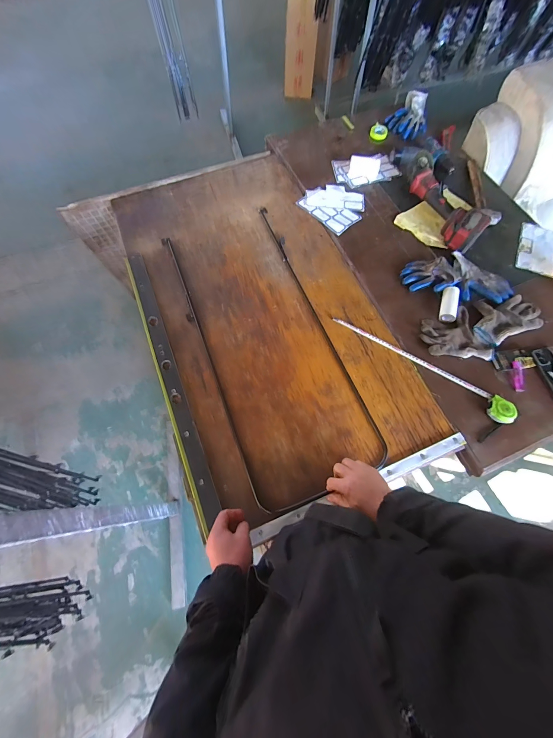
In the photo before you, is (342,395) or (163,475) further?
(163,475)

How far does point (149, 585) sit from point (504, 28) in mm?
3541

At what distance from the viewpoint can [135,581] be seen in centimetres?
122.9

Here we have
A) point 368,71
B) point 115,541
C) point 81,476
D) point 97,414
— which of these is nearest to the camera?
point 81,476

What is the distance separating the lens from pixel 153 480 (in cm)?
138.1

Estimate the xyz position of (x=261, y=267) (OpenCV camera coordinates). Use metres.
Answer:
(-0.048, -0.322, 0.910)

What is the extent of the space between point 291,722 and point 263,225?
1062mm

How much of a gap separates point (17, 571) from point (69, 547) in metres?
0.269

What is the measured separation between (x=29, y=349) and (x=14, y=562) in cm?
108.0

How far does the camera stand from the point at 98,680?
112.7 centimetres

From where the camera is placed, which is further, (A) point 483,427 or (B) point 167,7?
(B) point 167,7

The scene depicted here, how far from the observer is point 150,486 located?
136.7cm

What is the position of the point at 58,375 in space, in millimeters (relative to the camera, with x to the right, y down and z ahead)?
(-1246, 37, 1637)

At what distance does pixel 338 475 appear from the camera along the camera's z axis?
0.635 metres

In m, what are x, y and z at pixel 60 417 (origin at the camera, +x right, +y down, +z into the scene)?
(-1.155, 0.262, 1.535)

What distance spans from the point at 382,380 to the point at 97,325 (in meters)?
1.695

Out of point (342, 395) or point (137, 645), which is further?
point (137, 645)

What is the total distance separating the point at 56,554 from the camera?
125.6cm

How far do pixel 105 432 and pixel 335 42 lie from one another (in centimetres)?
281.9

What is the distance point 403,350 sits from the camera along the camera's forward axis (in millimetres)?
785

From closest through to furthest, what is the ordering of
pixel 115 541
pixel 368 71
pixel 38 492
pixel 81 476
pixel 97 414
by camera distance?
pixel 38 492 → pixel 81 476 → pixel 115 541 → pixel 97 414 → pixel 368 71

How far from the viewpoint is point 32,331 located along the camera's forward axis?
167.2cm

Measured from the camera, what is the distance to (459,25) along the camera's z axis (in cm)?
160.3
